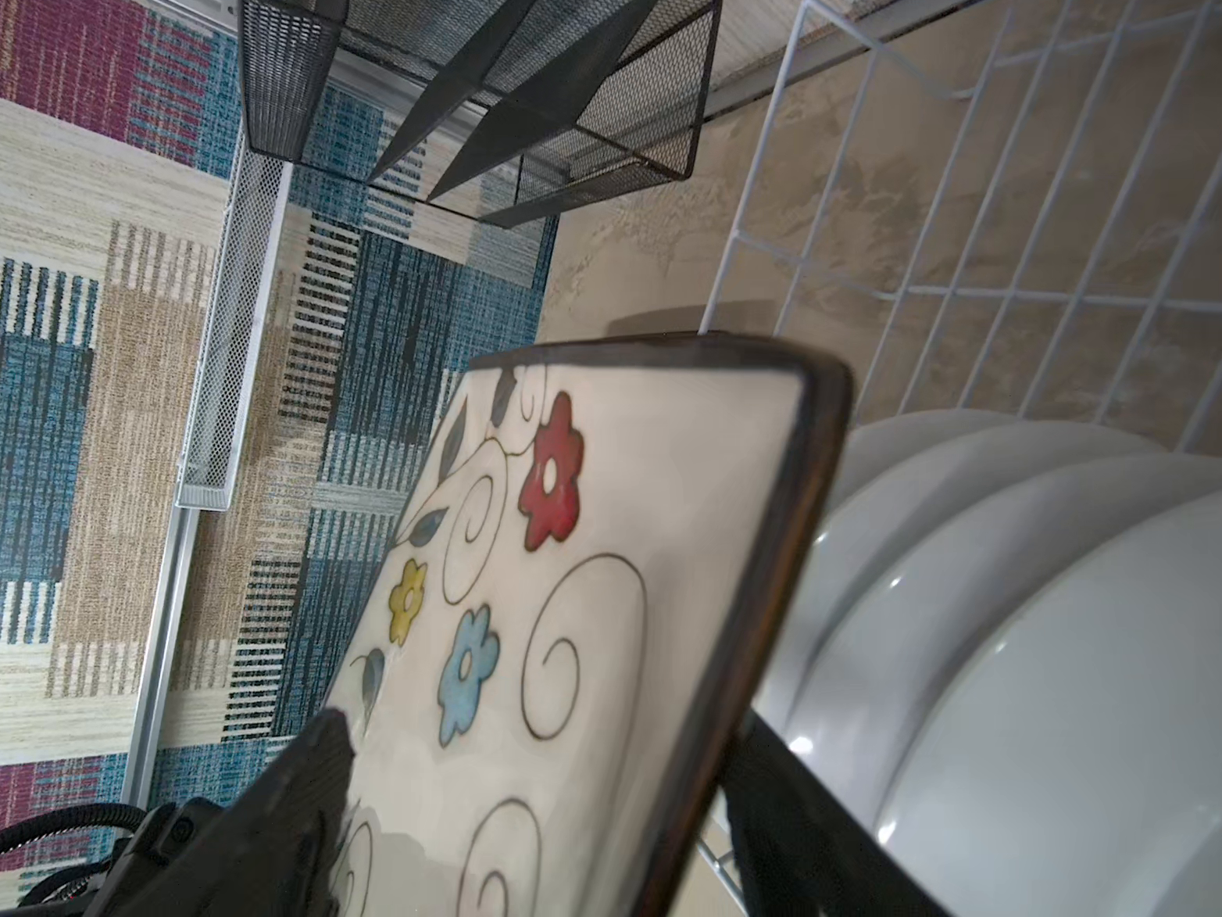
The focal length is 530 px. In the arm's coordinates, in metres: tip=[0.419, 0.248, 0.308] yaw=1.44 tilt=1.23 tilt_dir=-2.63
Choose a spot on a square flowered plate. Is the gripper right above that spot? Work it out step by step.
Square flowered plate: at (552, 668)
Where the gripper would land: (562, 741)
Gap right in the image ~ -0.006 m
Gap up in the image ~ 0.012 m
Image right, in the arm's axes = (cos(yaw), sin(yaw)) = (cos(1.44), sin(1.44)) = (0.130, 0.991)
Image up, in the arm's axes = (-sin(yaw), cos(yaw)) = (-0.991, 0.130)
Move = gap right * image right + gap up * image up = -0.006 * (0.130, 0.991) + 0.012 * (-0.991, 0.130) = (-0.013, -0.004) m
Target = tip + move = (0.419, 0.248) + (-0.013, -0.004) = (0.406, 0.244) m
Distance to move = sqrt((-0.013)**2 + (-0.004)**2) = 0.014 m
Lined up (within 0.02 m)? 0.014 < 0.02, so yes
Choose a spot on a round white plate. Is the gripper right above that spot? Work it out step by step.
Round white plate: at (1114, 716)
Where the gripper would land: (562, 741)
Gap right in the image ~ 0.050 m
Gap up in the image ~ 0.003 m
Image right, in the arm's axes = (cos(yaw), sin(yaw)) = (cos(1.44), sin(1.44)) = (0.130, 0.991)
Image up, in the arm's axes = (-sin(yaw), cos(yaw)) = (-0.991, 0.130)
Move = gap right * image right + gap up * image up = 0.050 * (0.130, 0.991) + 0.003 * (-0.991, 0.130) = (0.004, 0.050) m
Target = tip + move = (0.419, 0.248) + (0.004, 0.050) = (0.423, 0.298) m
Distance to move = sqrt(0.004**2 + 0.050**2) = 0.050 m
Lined up (within 0.02 m)? 0.050 >= 0.02, so no
